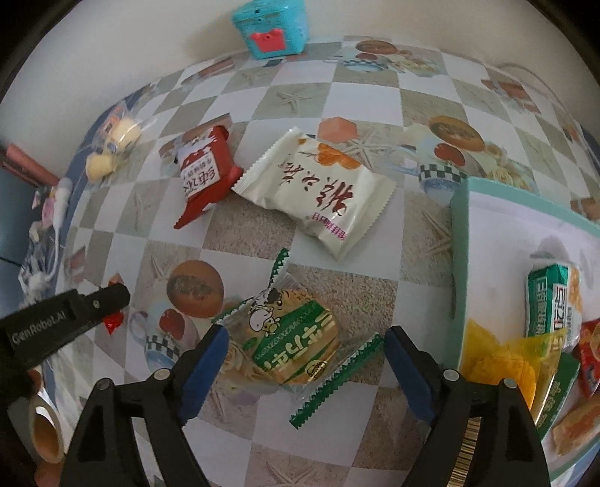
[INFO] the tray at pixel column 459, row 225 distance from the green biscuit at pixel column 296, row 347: 109 millimeters
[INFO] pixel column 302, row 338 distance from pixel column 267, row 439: 80 millimeters
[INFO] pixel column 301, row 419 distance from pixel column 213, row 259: 115 millimeters
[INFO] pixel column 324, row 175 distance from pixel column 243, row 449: 185 millimeters
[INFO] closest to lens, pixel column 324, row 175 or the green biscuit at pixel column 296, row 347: the green biscuit at pixel column 296, row 347
